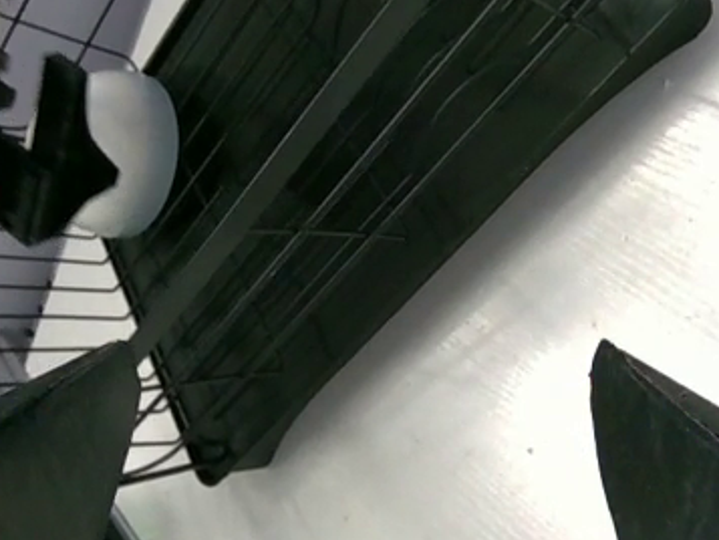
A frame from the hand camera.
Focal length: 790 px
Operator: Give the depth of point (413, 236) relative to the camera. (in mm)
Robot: Roughly 443 mm.
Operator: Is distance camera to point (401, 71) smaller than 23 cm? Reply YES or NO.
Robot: NO
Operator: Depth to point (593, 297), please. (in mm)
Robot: Close to 398 mm.
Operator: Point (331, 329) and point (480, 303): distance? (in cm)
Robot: Close to 9.3 cm.
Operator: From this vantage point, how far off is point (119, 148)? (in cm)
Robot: I'd say 52.2 cm.
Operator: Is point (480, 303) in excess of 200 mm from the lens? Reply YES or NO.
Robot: YES
